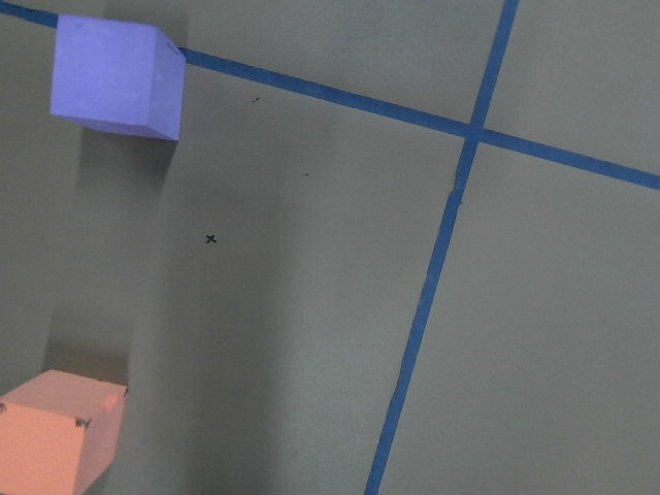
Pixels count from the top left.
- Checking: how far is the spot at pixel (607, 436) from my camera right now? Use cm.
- Approx. 36.4 cm
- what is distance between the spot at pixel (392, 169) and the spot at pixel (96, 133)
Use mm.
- Approx. 217 mm
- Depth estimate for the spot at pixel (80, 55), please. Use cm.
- Approx. 28.5 cm
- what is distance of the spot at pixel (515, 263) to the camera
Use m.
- Approx. 0.354 m
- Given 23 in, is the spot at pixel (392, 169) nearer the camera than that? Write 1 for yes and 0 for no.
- 1
